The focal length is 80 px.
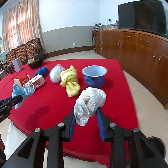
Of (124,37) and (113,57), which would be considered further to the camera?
(113,57)

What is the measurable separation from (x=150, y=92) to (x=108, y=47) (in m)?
1.33

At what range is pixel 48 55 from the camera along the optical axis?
253.9cm

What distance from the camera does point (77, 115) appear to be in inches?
4.05

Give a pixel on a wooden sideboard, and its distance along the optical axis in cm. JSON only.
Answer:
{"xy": [149, 54], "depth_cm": 70.4}

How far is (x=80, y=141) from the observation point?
0.436ft

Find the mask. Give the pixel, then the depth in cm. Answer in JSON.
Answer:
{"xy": [20, 91], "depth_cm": 15.8}

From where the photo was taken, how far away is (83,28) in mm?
2279

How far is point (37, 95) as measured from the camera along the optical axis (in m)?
0.27

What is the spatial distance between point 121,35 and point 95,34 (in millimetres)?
1251

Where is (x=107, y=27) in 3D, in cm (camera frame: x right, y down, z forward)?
(70.0, -175.8, 189.1)

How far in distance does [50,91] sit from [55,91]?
0.02 meters

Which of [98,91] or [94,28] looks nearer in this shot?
[98,91]

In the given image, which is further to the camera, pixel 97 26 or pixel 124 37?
pixel 97 26

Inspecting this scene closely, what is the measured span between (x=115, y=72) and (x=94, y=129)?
282 mm

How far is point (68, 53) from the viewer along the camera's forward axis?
267.7cm

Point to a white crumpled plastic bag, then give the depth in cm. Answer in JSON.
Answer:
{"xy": [90, 102], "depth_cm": 11.4}

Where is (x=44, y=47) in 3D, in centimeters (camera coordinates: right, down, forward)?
(-138.9, -130.4, 232.7)

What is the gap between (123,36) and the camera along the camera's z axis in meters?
1.08

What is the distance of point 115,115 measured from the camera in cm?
17.5
